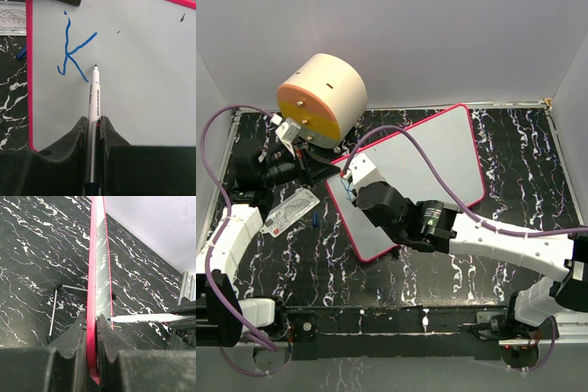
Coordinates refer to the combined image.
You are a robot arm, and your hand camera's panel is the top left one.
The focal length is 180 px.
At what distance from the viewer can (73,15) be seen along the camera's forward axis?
0.165m

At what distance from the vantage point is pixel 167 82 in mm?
219

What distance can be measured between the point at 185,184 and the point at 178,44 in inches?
7.26

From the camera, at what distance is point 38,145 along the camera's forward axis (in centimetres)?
30.8

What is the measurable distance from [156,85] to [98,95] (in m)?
0.095

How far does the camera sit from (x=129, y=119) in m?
0.267

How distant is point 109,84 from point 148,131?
0.121 m

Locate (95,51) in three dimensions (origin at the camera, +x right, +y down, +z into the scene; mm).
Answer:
(-2, -50, 190)

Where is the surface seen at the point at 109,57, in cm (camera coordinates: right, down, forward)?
(1.3, -4.5, 19.5)

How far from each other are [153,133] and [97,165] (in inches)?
8.27

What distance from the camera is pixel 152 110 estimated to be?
0.253 metres

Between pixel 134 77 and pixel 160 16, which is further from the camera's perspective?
pixel 134 77

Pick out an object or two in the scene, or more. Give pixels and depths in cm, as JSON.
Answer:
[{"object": "marker", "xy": [95, 98], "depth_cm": 15.8}, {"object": "blue cap", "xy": [21, 52], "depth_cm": 37.2}]

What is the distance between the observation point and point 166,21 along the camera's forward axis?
168 mm

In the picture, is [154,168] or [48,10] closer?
[154,168]

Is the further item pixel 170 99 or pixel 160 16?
pixel 170 99

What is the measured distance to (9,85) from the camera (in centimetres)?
36.2

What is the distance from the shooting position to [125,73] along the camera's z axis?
8.22 inches
